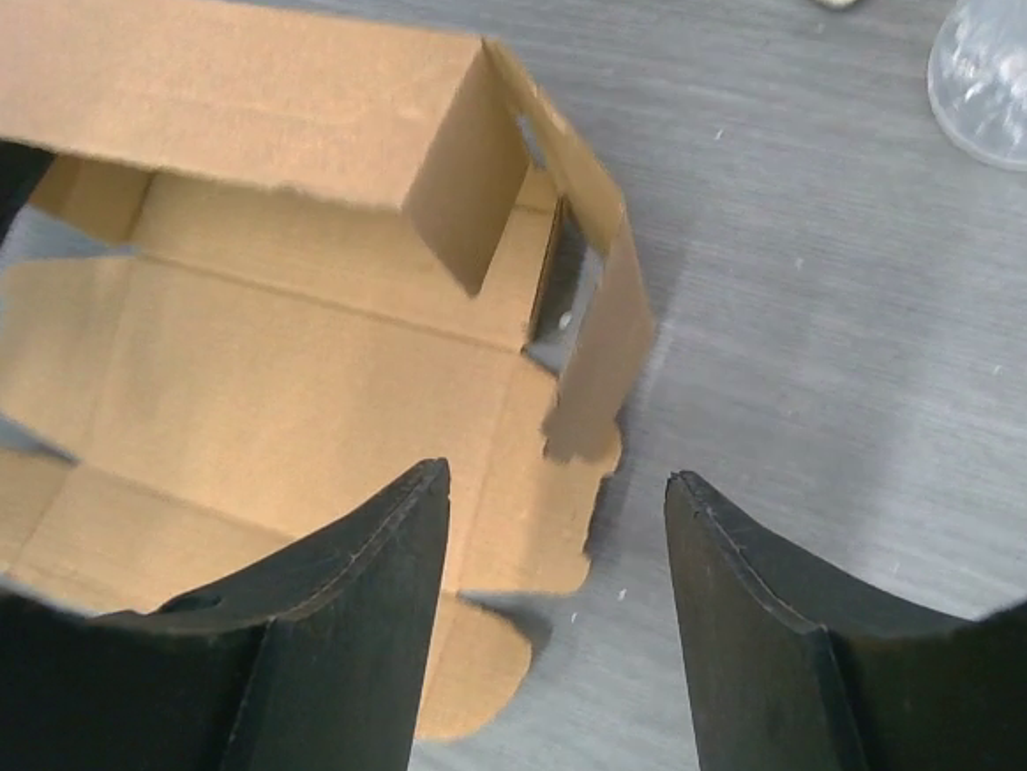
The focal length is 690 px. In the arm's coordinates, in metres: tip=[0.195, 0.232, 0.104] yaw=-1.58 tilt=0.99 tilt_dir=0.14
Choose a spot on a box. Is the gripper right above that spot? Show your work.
Box: at (327, 196)
Spot straight below the gripper: (616, 478)
Error right in the picture ≈ -0.049 m
Error up in the picture ≈ 0.064 m
Picture right, in the arm's axes = (cos(yaw), sin(yaw)) = (cos(-1.58), sin(-1.58)) = (-0.009, -1.000)
Picture up, in the arm's axes = (-sin(yaw), cos(yaw)) = (1.000, -0.009)
Move = error right × picture right + error up × picture up = -0.049 × (-0.009, -1.000) + 0.064 × (1.000, -0.009) = (0.064, 0.048) m
New position = tip + move = (0.195, 0.232) + (0.064, 0.048) = (0.259, 0.280) m
Distance to move = √(0.064² + 0.048²) = 0.080 m
Lined up (within 0.02 m)? 0.080 ≥ 0.02, so no
